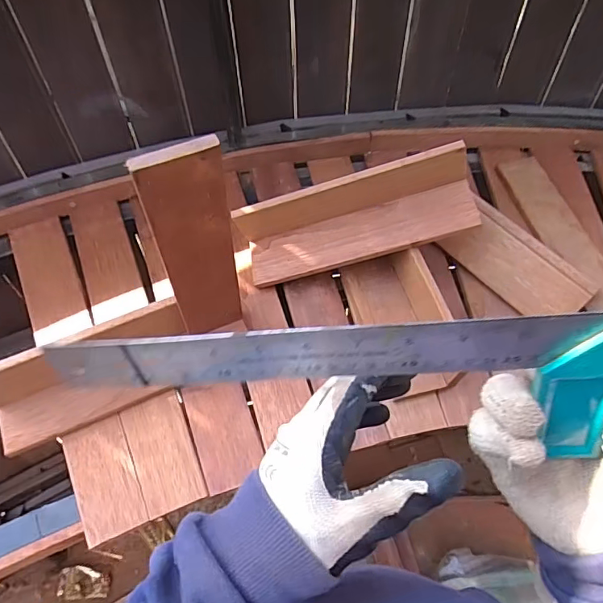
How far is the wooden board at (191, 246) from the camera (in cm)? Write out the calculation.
Endpoints: (170, 145), (225, 326)
Actual span ≈ 17.1 cm
Span in the image = √((225 - 170)² + (326 - 145)²) = 189 px
Focal length ≈ 490 px
Depth = focal length · actual span / span in the image = 490 · 17.1 / 189 = 44.3 cm
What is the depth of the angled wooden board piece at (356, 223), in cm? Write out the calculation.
Endpoints: (250, 252), (469, 186)
Actual span ≈ 26.4 cm
Span in the image = √((469 - 250)² + (252 - 186)²) = 229 px
Depth = focal length · actual span / span in the image = 490 · 26.4 / 229 = 56.5 cm
